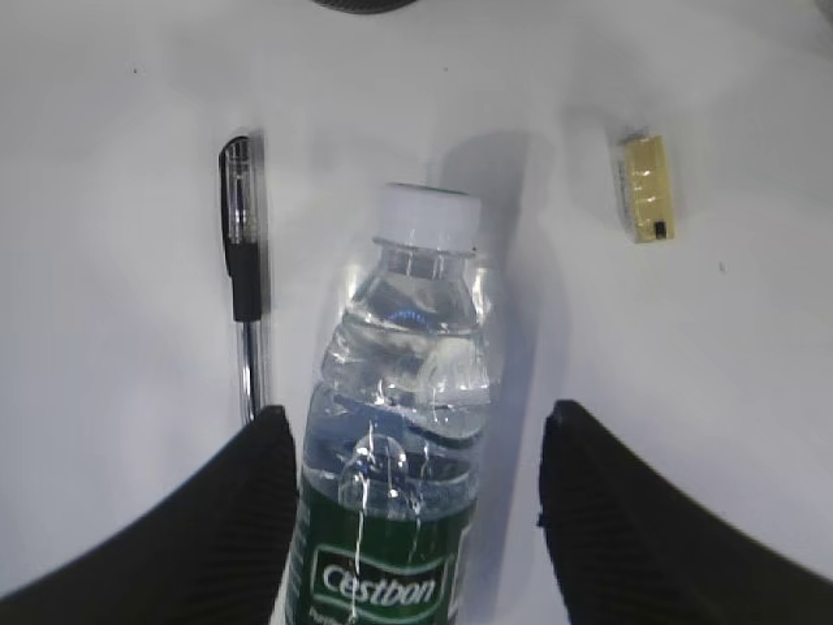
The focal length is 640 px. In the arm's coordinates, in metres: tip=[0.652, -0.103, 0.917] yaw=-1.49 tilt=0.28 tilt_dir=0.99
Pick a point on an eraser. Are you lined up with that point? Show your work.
Eraser: pixel (647, 189)
Going straight down, the gripper lands at: (470, 294)
Offset right in the picture ~ 0.053 m
Offset up in the picture ~ 0.035 m
Picture right, in the arm's axes = (cos(yaw), sin(yaw)) = (cos(-1.49), sin(-1.49)) = (0.081, -0.997)
Picture up, in the arm's axes = (-sin(yaw), cos(yaw)) = (0.997, 0.081)
Move = offset right * picture right + offset up * picture up = 0.053 * (0.081, -0.997) + 0.035 * (0.997, 0.081) = (0.039, -0.050) m
Target = tip + move = (0.652, -0.103) + (0.039, -0.050) = (0.691, -0.153) m
Length of the move = sqrt(0.039**2 + (-0.050)**2) = 0.063 m
Lined up (within 0.02 m)? 0.063 >= 0.02, so no
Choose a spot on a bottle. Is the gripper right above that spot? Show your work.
Bottle: pixel (397, 456)
Going straight down, the gripper lands at: (470, 294)
Offset right in the picture ~ -0.018 m
Offset up in the picture ~ -0.043 m
Picture right, in the arm's axes = (cos(yaw), sin(yaw)) = (cos(-1.49), sin(-1.49)) = (0.081, -0.997)
Picture up, in the arm's axes = (-sin(yaw), cos(yaw)) = (0.997, 0.081)
Move = offset right * picture right + offset up * picture up = -0.018 * (0.081, -0.997) + (-0.043) * (0.997, 0.081) = (-0.044, 0.014) m
Target = tip + move = (0.652, -0.103) + (-0.044, 0.014) = (0.608, -0.089) m
Length of the move = sqrt((-0.044)**2 + 0.014**2) = 0.046 m
Lined up (within 0.02 m)? 0.046 >= 0.02, so no
